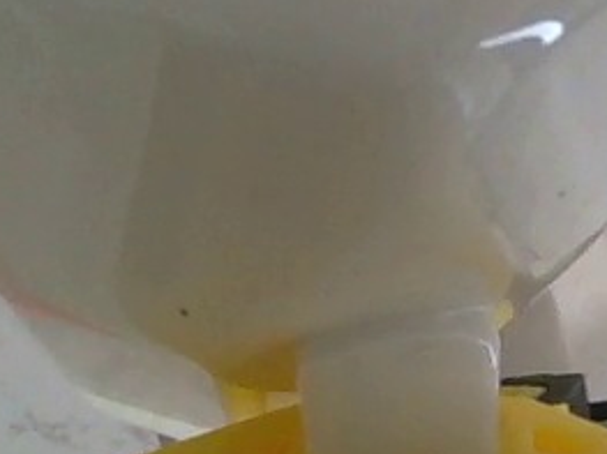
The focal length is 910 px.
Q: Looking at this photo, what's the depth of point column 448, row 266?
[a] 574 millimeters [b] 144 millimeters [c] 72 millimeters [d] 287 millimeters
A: [c] 72 millimeters
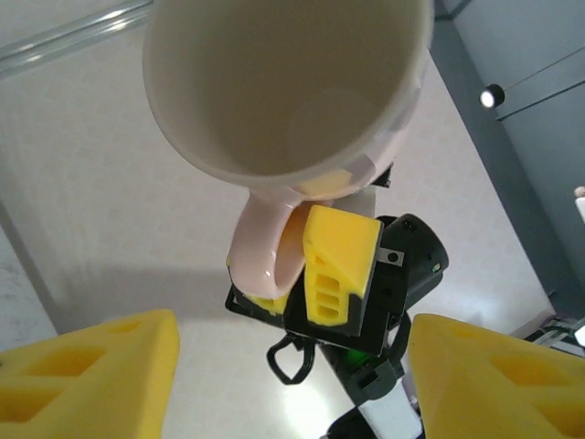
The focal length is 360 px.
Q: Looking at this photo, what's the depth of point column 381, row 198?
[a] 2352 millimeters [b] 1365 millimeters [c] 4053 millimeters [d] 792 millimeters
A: [d] 792 millimeters
